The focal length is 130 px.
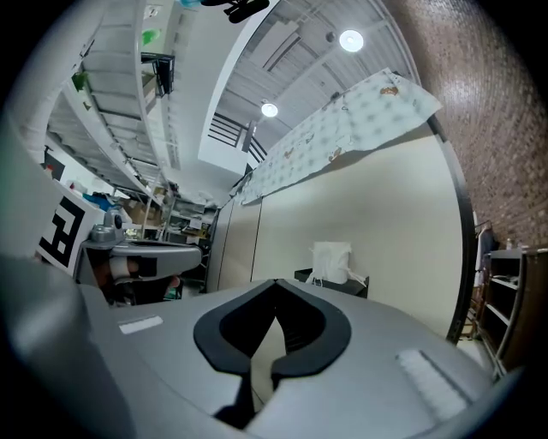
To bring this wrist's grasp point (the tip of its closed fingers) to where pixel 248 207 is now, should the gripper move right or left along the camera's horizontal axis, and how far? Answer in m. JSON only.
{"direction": "left", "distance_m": 0.209}

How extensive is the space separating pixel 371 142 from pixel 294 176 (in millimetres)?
358

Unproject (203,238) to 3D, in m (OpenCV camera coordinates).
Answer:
(-1.783, 0.623, 2.987)

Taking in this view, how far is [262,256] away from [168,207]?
3.235 metres

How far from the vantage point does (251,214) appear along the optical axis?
1.002 meters

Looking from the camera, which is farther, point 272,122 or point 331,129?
point 272,122

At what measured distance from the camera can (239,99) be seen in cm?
357.3

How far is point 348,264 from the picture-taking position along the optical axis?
0.316 meters

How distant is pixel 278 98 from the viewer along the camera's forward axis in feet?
11.679

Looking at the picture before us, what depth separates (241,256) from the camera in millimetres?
973

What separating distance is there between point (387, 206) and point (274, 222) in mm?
516

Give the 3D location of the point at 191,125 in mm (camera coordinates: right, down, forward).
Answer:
(-1260, -1347, 1539)

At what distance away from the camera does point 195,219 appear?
9.827 ft

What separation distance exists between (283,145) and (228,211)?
127.0 cm

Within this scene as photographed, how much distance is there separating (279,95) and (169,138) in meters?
3.665

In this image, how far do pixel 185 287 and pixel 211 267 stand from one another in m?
0.675

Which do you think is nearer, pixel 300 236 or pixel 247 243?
pixel 300 236

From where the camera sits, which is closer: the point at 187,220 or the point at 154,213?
the point at 154,213

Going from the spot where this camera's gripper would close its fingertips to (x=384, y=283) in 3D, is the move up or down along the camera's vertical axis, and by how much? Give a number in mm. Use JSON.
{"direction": "down", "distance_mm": 110}

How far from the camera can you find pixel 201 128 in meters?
1.597

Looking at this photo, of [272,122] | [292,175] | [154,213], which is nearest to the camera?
[292,175]

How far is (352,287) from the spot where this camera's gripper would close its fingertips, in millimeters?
231

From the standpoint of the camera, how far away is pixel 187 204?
9.692 ft

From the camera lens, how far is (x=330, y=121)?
0.473 metres

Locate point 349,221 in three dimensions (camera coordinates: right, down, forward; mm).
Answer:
(223, 22, 348)

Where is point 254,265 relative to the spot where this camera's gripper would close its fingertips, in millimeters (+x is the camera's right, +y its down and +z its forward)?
(-114, 266, 659)

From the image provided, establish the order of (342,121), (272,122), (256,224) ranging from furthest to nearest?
(272,122), (256,224), (342,121)
